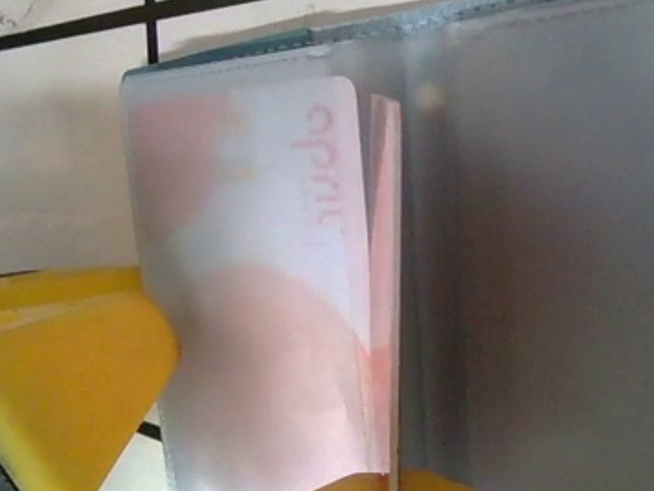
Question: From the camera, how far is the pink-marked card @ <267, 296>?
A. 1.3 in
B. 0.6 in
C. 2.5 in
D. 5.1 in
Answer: D. 5.1 in

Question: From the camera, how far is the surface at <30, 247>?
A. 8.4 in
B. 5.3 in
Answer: A. 8.4 in

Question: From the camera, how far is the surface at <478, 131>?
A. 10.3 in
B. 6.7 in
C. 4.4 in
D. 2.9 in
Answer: C. 4.4 in

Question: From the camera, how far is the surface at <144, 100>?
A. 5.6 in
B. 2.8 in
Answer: A. 5.6 in

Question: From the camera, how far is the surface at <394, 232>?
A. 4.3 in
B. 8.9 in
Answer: A. 4.3 in

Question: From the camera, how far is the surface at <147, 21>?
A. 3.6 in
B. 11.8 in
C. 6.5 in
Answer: C. 6.5 in

